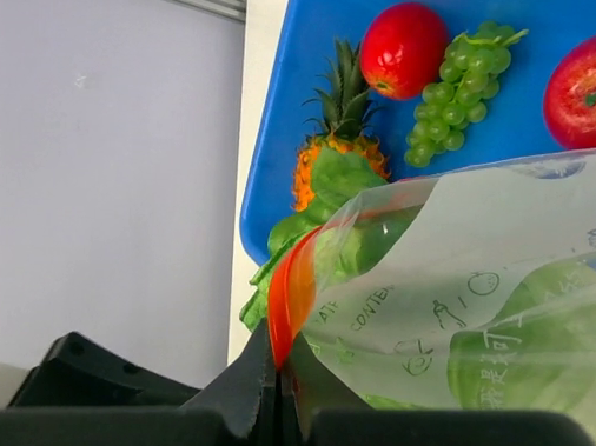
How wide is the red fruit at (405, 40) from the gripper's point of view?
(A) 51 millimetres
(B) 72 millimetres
B
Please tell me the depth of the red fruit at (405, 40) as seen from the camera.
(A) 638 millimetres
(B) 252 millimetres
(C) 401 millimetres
C
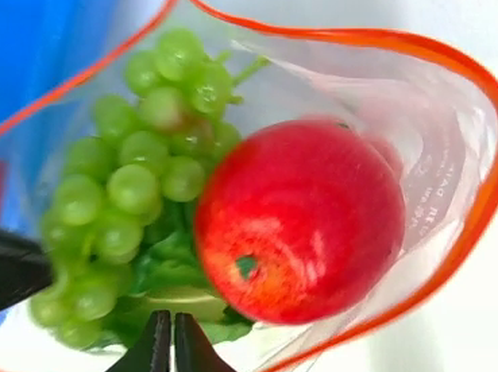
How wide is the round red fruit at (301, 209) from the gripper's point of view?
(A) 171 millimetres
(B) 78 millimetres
B
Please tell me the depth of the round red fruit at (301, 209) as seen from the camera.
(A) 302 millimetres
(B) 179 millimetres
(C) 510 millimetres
B
